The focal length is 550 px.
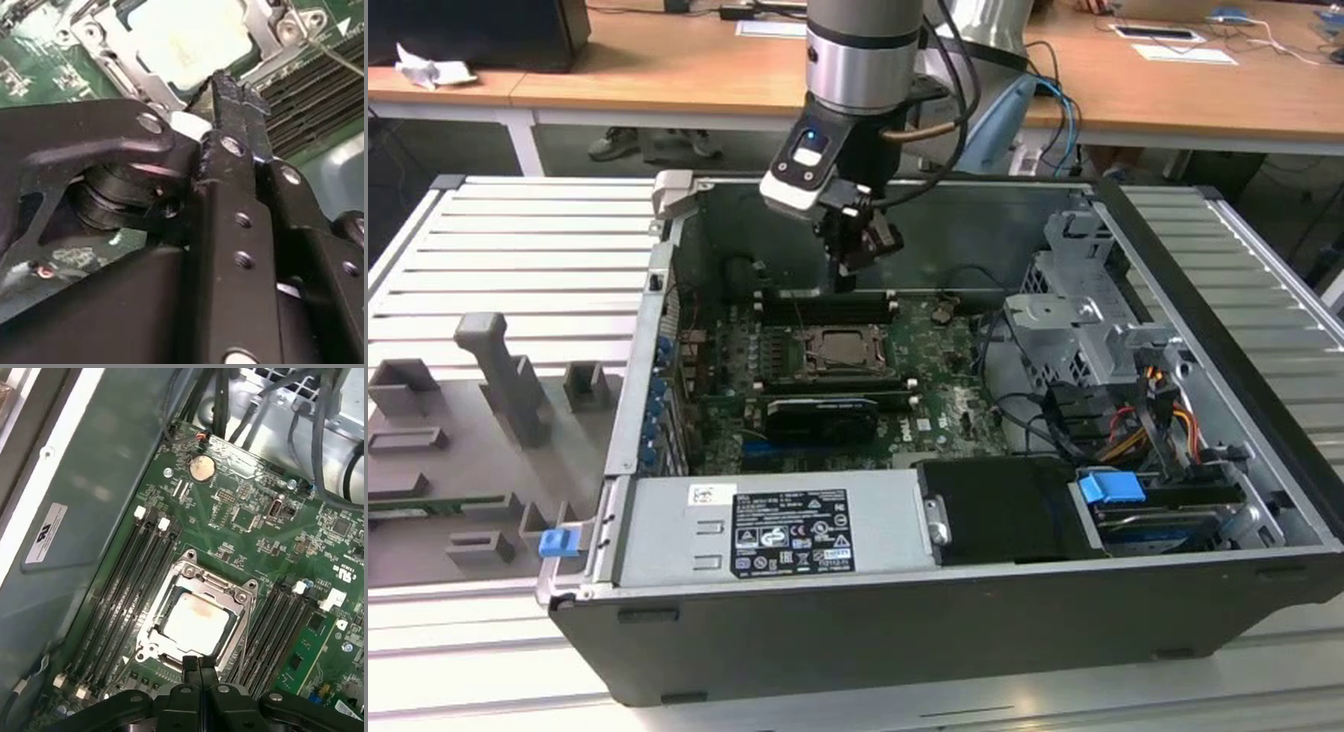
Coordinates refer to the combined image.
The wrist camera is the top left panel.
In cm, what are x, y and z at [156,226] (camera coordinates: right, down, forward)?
(-0.5, 0.9, 11.2)

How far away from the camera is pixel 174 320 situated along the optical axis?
0.07 m

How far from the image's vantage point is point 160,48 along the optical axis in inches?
8.95

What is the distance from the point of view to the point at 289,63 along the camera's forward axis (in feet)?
0.79

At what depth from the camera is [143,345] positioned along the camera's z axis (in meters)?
0.07

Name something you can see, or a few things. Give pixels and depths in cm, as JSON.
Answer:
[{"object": "cpu", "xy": [184, 32], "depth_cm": 22.3}]

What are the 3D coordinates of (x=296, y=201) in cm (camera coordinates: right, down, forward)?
(2.4, 0.4, 11.7)

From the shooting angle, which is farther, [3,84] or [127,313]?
[3,84]

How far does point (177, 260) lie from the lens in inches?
3.40

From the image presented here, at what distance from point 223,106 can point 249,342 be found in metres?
0.09

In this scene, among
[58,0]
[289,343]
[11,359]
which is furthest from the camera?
[58,0]

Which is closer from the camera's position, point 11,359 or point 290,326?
point 11,359

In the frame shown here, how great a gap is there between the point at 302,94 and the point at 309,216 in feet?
0.48

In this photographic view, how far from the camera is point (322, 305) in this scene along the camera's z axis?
88mm

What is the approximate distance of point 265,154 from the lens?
0.438 feet

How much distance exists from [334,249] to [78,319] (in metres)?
0.05

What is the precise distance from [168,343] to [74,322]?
13 mm

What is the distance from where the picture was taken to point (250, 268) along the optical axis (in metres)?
0.08
